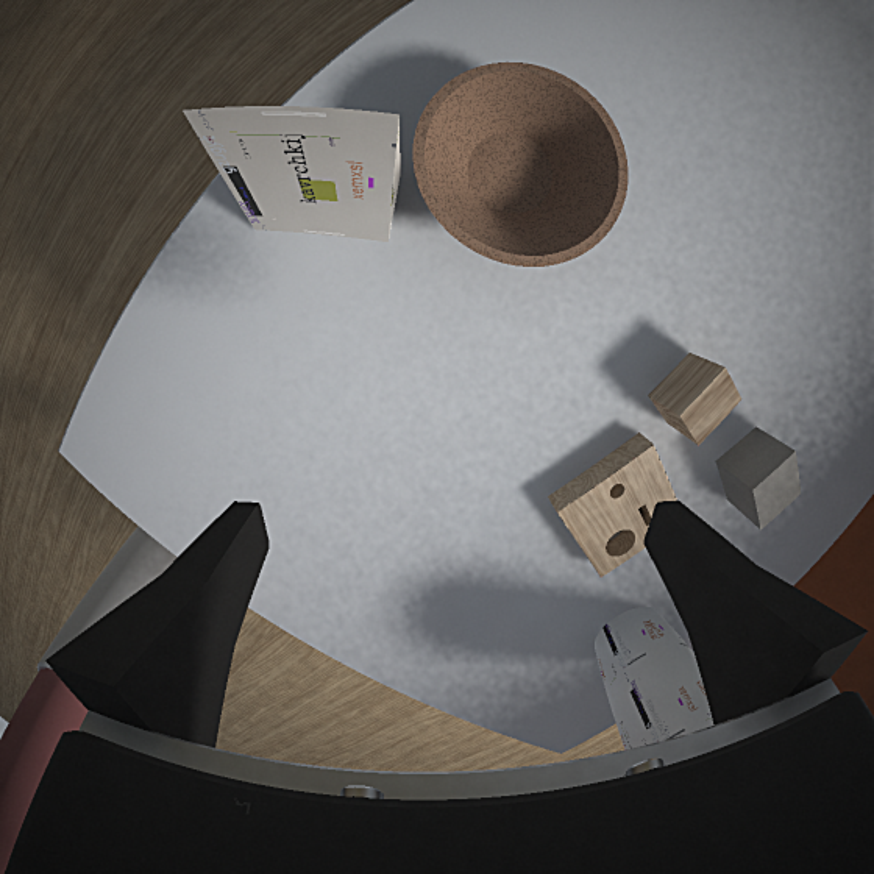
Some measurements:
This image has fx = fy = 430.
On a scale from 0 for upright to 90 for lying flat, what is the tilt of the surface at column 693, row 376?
~0 deg
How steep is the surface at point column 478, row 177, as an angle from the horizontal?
~1 deg
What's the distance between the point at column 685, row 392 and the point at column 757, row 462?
~8.2 cm
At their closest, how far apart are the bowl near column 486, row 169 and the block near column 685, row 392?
~9.1 cm
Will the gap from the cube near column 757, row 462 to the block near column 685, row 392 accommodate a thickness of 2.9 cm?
Yes
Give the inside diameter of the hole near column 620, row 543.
~2.0 cm
